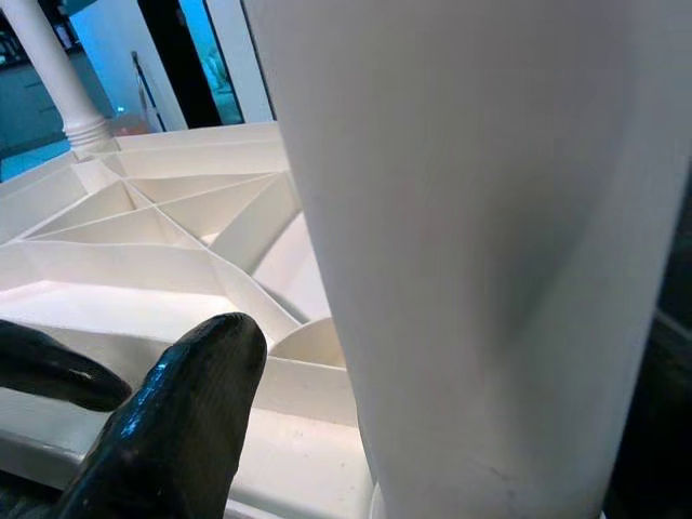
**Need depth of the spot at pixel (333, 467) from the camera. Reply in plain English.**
The spot at pixel (333, 467) has a depth from the camera of 17.9 centimetres.

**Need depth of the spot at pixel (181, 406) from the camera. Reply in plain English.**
The spot at pixel (181, 406) has a depth from the camera of 6.5 centimetres.

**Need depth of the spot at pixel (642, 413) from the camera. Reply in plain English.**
The spot at pixel (642, 413) has a depth from the camera of 6.1 centimetres.

